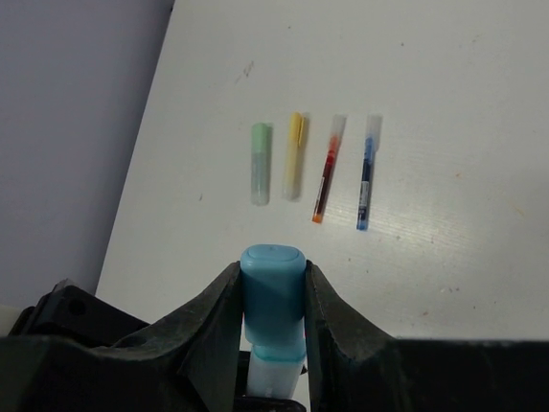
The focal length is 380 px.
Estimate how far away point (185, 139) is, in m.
0.65
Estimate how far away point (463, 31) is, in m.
0.42
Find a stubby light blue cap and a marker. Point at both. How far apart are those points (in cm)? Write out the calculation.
Stubby light blue cap: pixel (272, 268), depth ≈ 13.1 cm
Marker: pixel (338, 126), depth ≈ 48.8 cm
Gap across the image ≈ 16.0 cm
Depth gap = 48.8 - 13.1 = 35.7 cm
Straight-line distance = sqrt(gap across the image^2 + depth gap^2) = sqrt(16.0^2 + 35.7^2) = 39.1 cm
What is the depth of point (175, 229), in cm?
63.2
